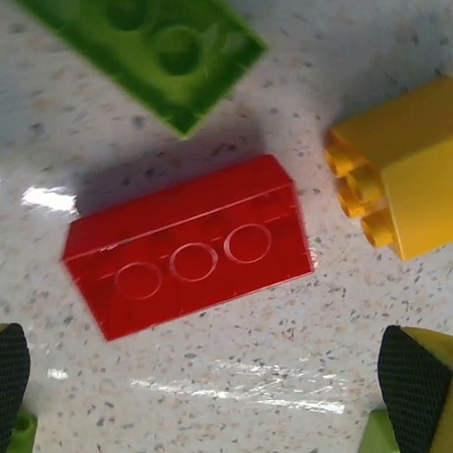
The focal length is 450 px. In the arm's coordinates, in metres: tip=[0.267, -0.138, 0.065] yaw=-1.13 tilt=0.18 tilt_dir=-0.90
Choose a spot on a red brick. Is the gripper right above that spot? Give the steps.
Red brick: at (188, 244)
Where the gripper would land: (182, 260)
Error right in the image ≈ 0.001 m
Error up in the image ≈ 0.005 m
Image right, in the arm's axes = (cos(yaw), sin(yaw)) = (cos(-1.13), sin(-1.13)) = (0.427, -0.904)
Image up, in the arm's axes = (-sin(yaw), cos(yaw)) = (0.904, 0.427)
Move = error right × image right + error up × image up = 0.001 × (0.427, -0.904) + 0.005 × (0.904, 0.427) = (0.005, 0.001) m
Target = tip + move = (0.267, -0.138) + (0.005, 0.001) = (0.272, -0.137) m
Distance to move = √(0.005² + 0.001²) = 0.005 m
Lined up (within 0.02 m)? 0.005 < 0.02, so yes
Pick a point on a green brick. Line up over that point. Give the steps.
Green brick: at (118, 10)
Where the gripper would land: (182, 260)
Error right in the image ≈ -0.012 m
Error up in the image ≈ 0.063 m
Image right, in the arm's axes = (cos(yaw), sin(yaw)) = (cos(-1.13), sin(-1.13)) = (0.427, -0.904)
Image up, in the arm's axes = (-sin(yaw), cos(yaw)) = (0.904, 0.427)
Move = error right × image right + error up × image up = -0.012 × (0.427, -0.904) + 0.063 × (0.904, 0.427) = (0.052, 0.038) m
Target = tip + move = (0.267, -0.138) + (0.052, 0.038) = (0.319, -0.100) m
Distance to move = √(0.052² + 0.038²) = 0.064 m
Lined up before the move (within 0.02 m)? 0.064 ≥ 0.02, so no
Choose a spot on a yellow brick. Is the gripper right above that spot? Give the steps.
Yellow brick: at (439, 165)
Where the gripper would land: (182, 260)
Error right in the image ≈ 0.062 m
Error up in the image ≈ 0.028 m
Image right, in the arm's axes = (cos(yaw), sin(yaw)) = (cos(-1.13), sin(-1.13)) = (0.427, -0.904)
Image up, in the arm's axes = (-sin(yaw), cos(yaw)) = (0.904, 0.427)
Move = error right × image right + error up × image up = 0.062 × (0.427, -0.904) + 0.028 × (0.904, 0.427) = (0.052, -0.044) m
Target = tip + move = (0.267, -0.138) + (0.052, -0.044) = (0.319, -0.182) m
Distance to move = √(0.052² + (-0.044)²) = 0.068 m
Lined up (within 0.02 m)? 0.068 ≥ 0.02, so no
